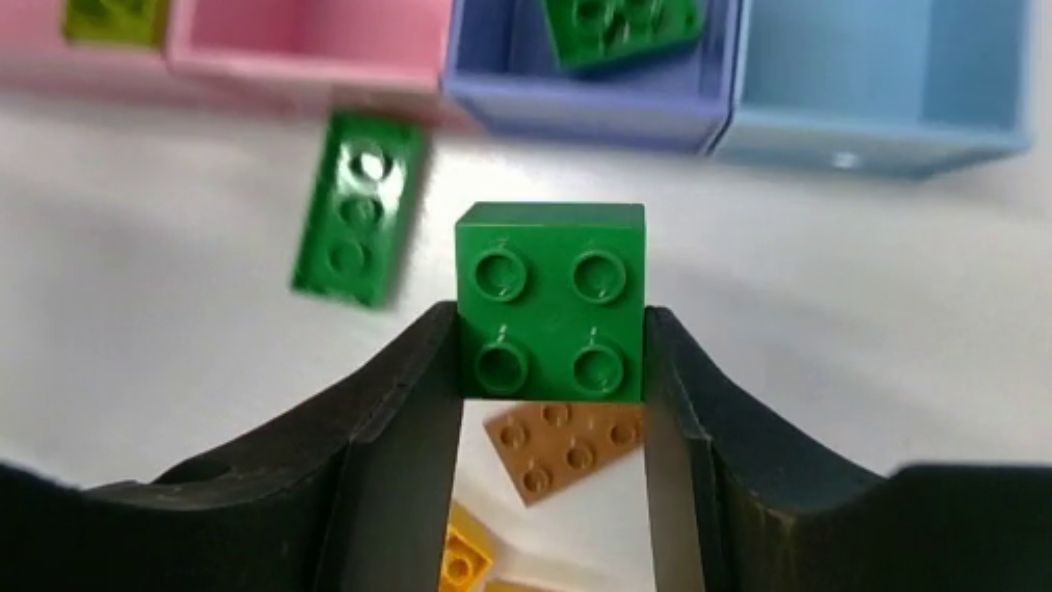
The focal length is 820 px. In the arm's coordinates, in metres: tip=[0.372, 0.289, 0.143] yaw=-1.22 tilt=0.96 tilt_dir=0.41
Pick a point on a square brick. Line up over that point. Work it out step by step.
Square brick: pixel (549, 304)
Where the gripper would land: (552, 325)
Error right in the image ≈ 0.001 m
Error up in the image ≈ 0.004 m
Image right, in the arm's axes = (cos(yaw), sin(yaw)) = (cos(-1.22), sin(-1.22)) = (0.344, -0.939)
Image up, in the arm's axes = (-sin(yaw), cos(yaw)) = (0.939, 0.344)
Move = error right × image right + error up × image up = 0.001 × (0.344, -0.939) + 0.004 × (0.939, 0.344) = (0.004, 0.000) m
Goal = tip + move = (0.372, 0.289) + (0.004, 0.000) = (0.376, 0.289) m
Length of the move = √(0.004² + 0.000²) = 0.004 m
Already lined up (within 0.02 m)? 0.004 < 0.02, so yes
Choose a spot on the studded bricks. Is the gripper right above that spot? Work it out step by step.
Studded bricks: pixel (622, 9)
Where the gripper would land: (552, 325)
Error right in the image ≈ 0.009 m
Error up in the image ≈ 0.094 m
Image right, in the arm's axes = (cos(yaw), sin(yaw)) = (cos(-1.22), sin(-1.22)) = (0.344, -0.939)
Image up, in the arm's axes = (-sin(yaw), cos(yaw)) = (0.939, 0.344)
Move = error right × image right + error up × image up = 0.009 × (0.344, -0.939) + 0.094 × (0.939, 0.344) = (0.091, 0.024) m
Goal = tip + move = (0.372, 0.289) + (0.091, 0.024) = (0.463, 0.313) m
Length of the move = √(0.091² + 0.024²) = 0.094 m
Lined up (within 0.02 m)? 0.094 ≥ 0.02, so no
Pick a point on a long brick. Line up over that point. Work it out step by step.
Long brick: pixel (360, 206)
Where the gripper would land: (552, 325)
Error right in the image ≈ -0.080 m
Error up in the image ≈ 0.035 m
Image right, in the arm's axes = (cos(yaw), sin(yaw)) = (cos(-1.22), sin(-1.22)) = (0.344, -0.939)
Image up, in the arm's axes = (-sin(yaw), cos(yaw)) = (0.939, 0.344)
Move = error right × image right + error up × image up = -0.080 × (0.344, -0.939) + 0.035 × (0.939, 0.344) = (0.005, 0.087) m
Goal = tip + move = (0.372, 0.289) + (0.005, 0.087) = (0.377, 0.376) m
Length of the move = √(0.005² + 0.087²) = 0.087 m
Already lined up (within 0.02 m)? 0.087 ≥ 0.02, so no
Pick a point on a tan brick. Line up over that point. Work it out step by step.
Tan brick: pixel (562, 445)
Where the gripper would land: (552, 325)
Error right in the image ≈ -0.011 m
Error up in the image ≈ -0.043 m
Image right, in the arm's axes = (cos(yaw), sin(yaw)) = (cos(-1.22), sin(-1.22)) = (0.344, -0.939)
Image up, in the arm's axes = (-sin(yaw), cos(yaw)) = (0.939, 0.344)
Move = error right × image right + error up × image up = -0.011 × (0.344, -0.939) + (-0.043) × (0.939, 0.344) = (-0.044, -0.004) m
Goal = tip + move = (0.372, 0.289) + (-0.044, -0.004) = (0.328, 0.285) m
Length of the move = √((-0.044)² + (-0.004)²) = 0.044 m
Already lined up (within 0.02 m)? 0.044 ≥ 0.02, so no
